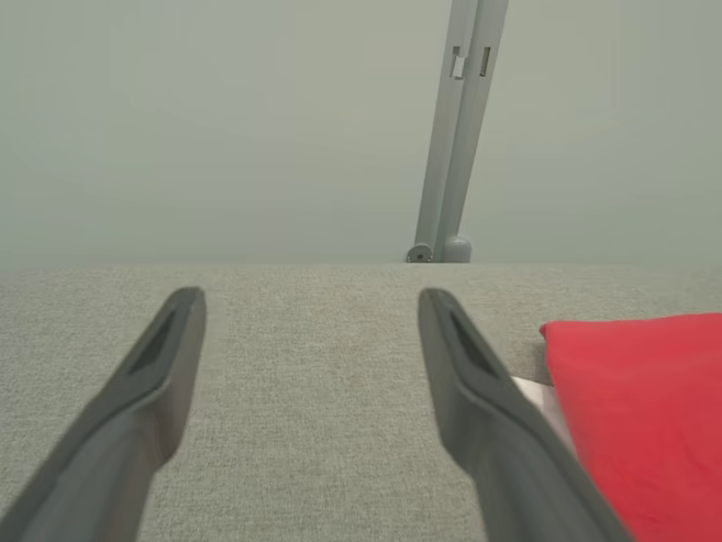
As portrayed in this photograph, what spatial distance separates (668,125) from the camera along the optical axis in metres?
0.761

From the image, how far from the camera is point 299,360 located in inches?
12.54

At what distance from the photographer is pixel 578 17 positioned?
2.196 ft

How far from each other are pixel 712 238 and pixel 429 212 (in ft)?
1.468

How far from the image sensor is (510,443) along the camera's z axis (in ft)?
0.258

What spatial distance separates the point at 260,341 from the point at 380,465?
11.4 cm

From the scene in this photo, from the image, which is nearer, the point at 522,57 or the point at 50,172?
the point at 50,172

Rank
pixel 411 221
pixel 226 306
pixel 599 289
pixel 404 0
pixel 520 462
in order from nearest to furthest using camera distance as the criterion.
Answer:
pixel 520 462
pixel 226 306
pixel 599 289
pixel 404 0
pixel 411 221

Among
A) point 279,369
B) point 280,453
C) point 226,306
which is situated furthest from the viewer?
point 226,306

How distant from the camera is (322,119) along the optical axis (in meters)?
0.660

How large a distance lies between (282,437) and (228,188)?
475mm

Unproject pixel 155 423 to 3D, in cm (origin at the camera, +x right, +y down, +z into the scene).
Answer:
(-3.0, 2.3, 7.6)

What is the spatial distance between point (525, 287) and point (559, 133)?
1.265ft

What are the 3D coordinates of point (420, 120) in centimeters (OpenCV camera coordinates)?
(7.2, -18.8, 68.4)

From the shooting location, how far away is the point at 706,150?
2.582ft

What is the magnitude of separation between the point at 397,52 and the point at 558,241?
0.374 metres

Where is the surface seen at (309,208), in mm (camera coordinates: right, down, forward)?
(-69, -84, 714)

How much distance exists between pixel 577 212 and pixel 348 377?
1.984ft

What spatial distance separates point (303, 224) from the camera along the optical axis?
724 mm

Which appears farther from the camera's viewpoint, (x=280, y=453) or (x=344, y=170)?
(x=344, y=170)

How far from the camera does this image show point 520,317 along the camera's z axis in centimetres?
38.7

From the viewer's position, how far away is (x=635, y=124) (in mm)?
751

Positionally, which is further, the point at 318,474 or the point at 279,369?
the point at 279,369
